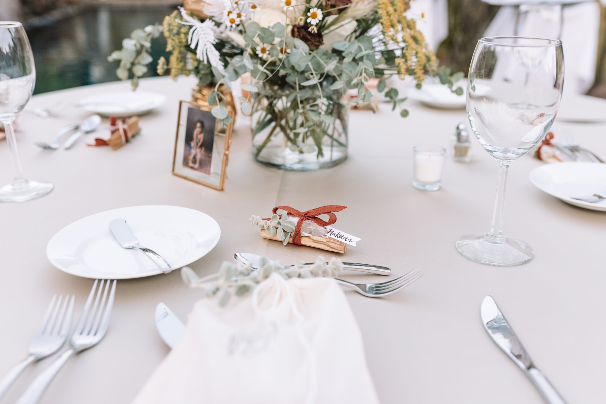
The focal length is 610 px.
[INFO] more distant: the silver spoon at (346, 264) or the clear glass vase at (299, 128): The clear glass vase.
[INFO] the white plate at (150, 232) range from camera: 24 inches.
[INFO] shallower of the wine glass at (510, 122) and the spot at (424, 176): The wine glass at (510, 122).
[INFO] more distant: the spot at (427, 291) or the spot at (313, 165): The spot at (313, 165).
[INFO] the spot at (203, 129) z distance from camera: 31 inches.
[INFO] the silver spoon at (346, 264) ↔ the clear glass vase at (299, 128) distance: 10 inches.
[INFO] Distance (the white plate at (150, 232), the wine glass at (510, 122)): 14 inches.
